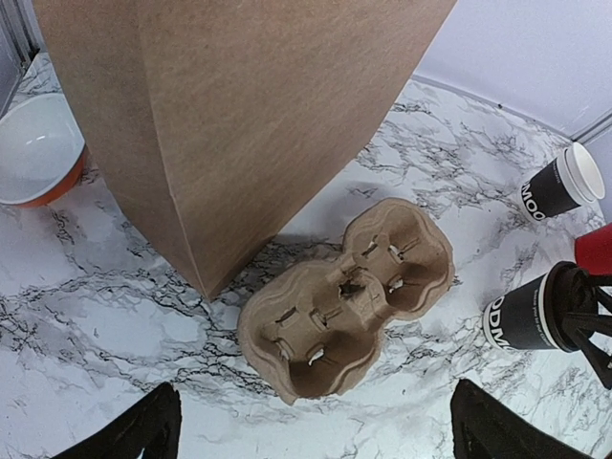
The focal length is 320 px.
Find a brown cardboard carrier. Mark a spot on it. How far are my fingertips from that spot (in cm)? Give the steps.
Where the fingertips would meet: pixel (315, 403), depth ≈ 9.3 cm
Brown cardboard carrier: pixel (311, 335), depth ≈ 27.5 cm
Ahead = object depth - fingertip depth = 27.5 - 9.3 = 18.2 cm
Right of the fingertips ≈ -0.2 cm
Down from the fingertips ≈ 3.4 cm
Total distance = √(ahead² + right² + down²) = √(18.2² + (-0.2)² + 3.4²) = 18.5 cm
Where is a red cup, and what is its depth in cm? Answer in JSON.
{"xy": [594, 246], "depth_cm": 41.4}
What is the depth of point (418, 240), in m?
0.31
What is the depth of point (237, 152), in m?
0.12
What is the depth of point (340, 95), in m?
0.16
